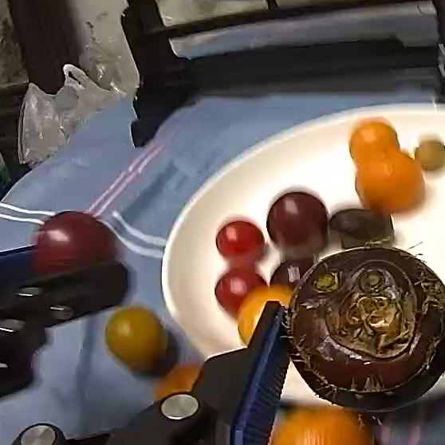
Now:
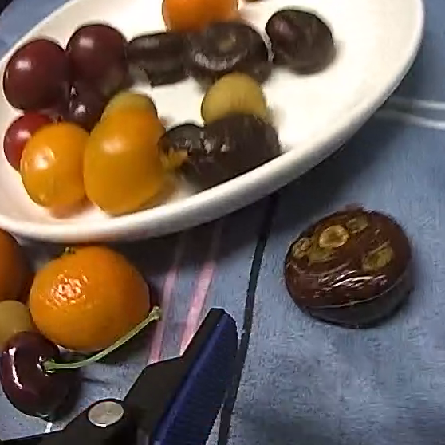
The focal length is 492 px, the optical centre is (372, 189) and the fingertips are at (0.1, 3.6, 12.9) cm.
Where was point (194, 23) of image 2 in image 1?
[387, 200]
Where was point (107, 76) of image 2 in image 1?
[309, 240]
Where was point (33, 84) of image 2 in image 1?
[248, 246]
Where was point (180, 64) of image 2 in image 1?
[380, 242]
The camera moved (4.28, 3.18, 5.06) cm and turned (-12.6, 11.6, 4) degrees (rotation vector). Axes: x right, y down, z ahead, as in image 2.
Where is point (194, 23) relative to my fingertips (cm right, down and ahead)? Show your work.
In image 1: (387, 200)
Lens distortion: too large to triangulate
Depth: about 24.3 cm
Right of the camera: about -9.6 cm
Down from the camera: about -9.0 cm
Offset = (right, down, depth) - fingertips = (-9.6, -9.0, 24.3) - (0.1, 3.6, 12.9) = (-9.7, -12.6, 11.4) cm
Would closing now pinch that exact spot? no
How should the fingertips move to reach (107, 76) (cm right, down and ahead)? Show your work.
In image 1: (309, 240)
Lens distortion: too large to triangulate
Depth: about 22.2 cm
Right of the camera: about -13.6 cm
Down from the camera: about -5.8 cm
Offset = (right, down, depth) - fingertips = (-13.6, -5.8, 22.2) - (0.1, 3.6, 12.9) = (-13.7, -9.4, 9.3) cm
Would closing now pinch that exact spot? no
